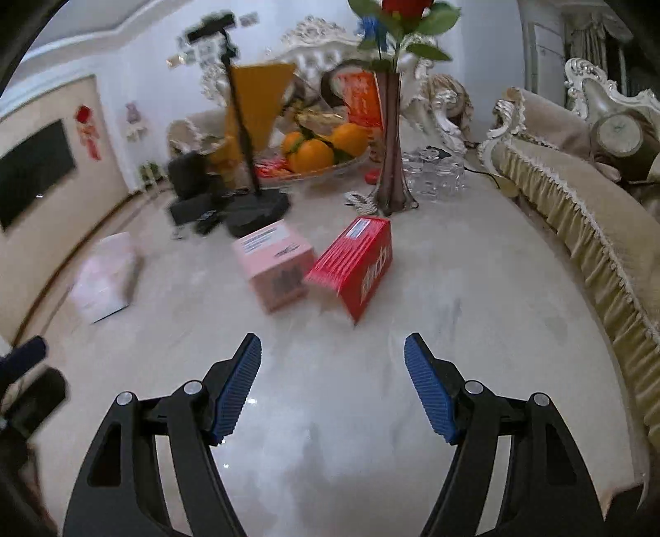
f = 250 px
viewer distance to the point at [371, 203] - 13.9 inches
sensor-to-point at [524, 215] distance - 12.4 inches
the point at [207, 70] depth estimate - 50.1 inches
true distance the point at [413, 254] to the point at [320, 349] - 5.8 inches
depth at the point at [346, 62] - 47.7 inches
the point at [356, 74] camera range - 15.7 inches
camera-to-point at [320, 349] distance - 7.8 inches
the point at [413, 254] z distance from camera - 10.7 inches
